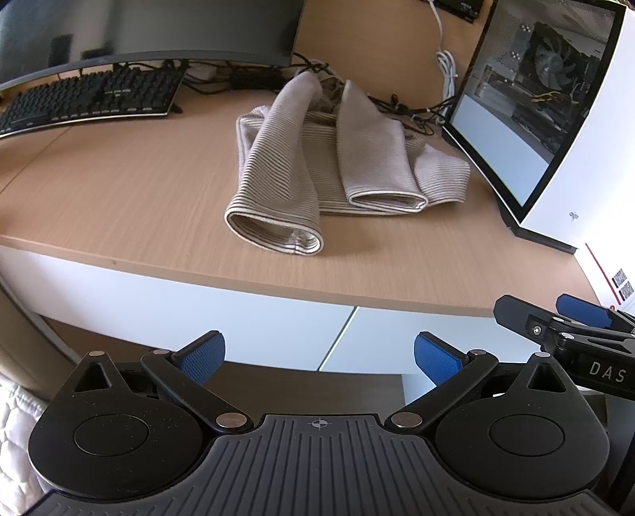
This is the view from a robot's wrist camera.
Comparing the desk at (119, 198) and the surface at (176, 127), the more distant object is the surface at (176, 127).
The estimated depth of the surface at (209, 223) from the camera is 253mm.
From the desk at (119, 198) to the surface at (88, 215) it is 38mm.
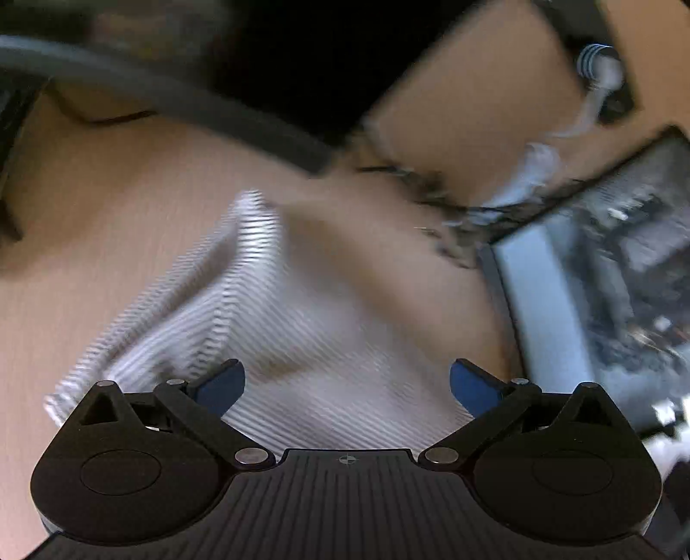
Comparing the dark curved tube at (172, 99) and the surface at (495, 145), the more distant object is the surface at (495, 145).
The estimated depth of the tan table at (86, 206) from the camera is 142mm.
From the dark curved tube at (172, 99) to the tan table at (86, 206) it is 94mm.
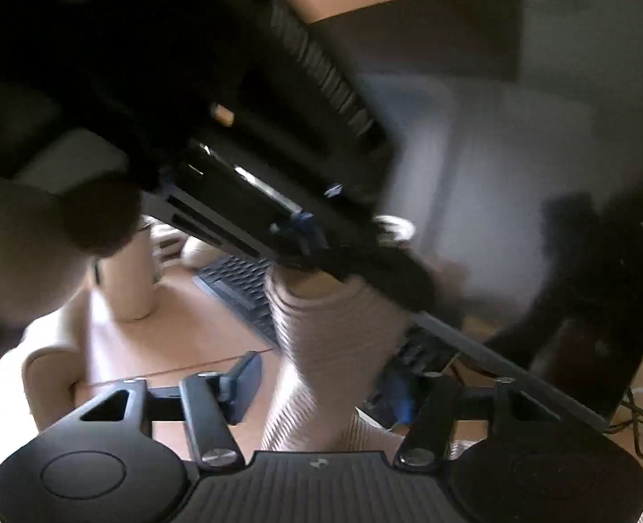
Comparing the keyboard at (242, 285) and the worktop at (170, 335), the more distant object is the keyboard.
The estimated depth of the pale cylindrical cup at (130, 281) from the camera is 391mm.
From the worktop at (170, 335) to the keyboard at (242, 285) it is 145mm.
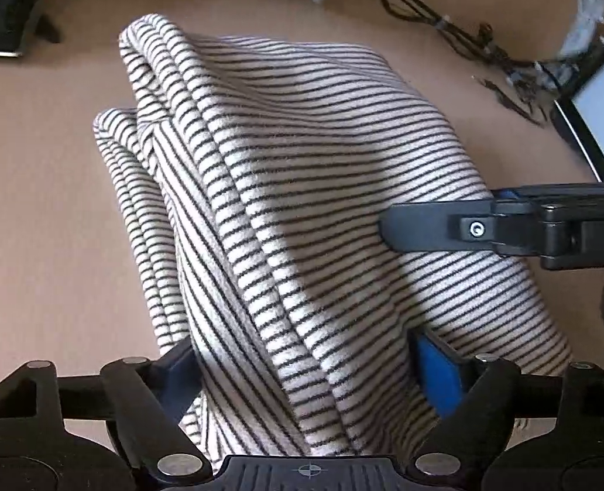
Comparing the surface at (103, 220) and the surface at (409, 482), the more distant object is the surface at (103, 220).
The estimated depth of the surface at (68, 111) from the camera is 201mm.
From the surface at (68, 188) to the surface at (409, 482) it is 184mm.
